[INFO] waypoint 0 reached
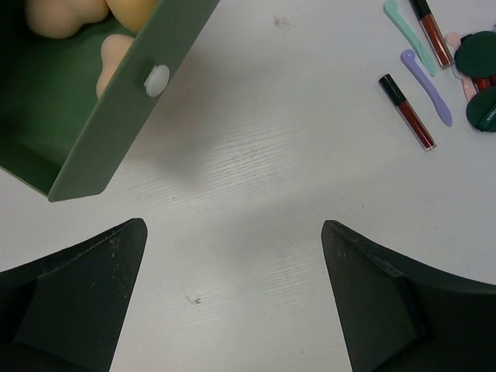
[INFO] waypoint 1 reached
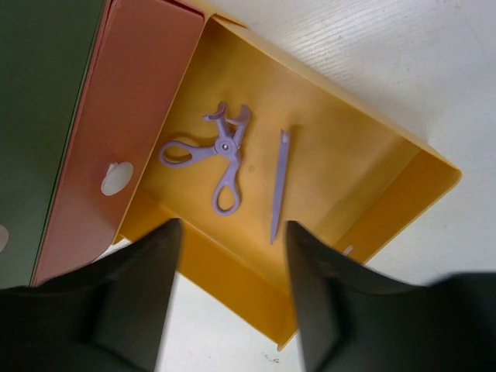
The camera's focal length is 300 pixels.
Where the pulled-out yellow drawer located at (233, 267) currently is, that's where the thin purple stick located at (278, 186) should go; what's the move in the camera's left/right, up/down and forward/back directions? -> 3.9 cm left; 7.5 cm down; 3.0 cm forward.
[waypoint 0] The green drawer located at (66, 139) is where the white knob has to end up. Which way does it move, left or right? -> Left.
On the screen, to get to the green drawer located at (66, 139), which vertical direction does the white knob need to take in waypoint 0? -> Down.
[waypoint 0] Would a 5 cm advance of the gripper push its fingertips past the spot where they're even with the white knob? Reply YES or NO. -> NO.
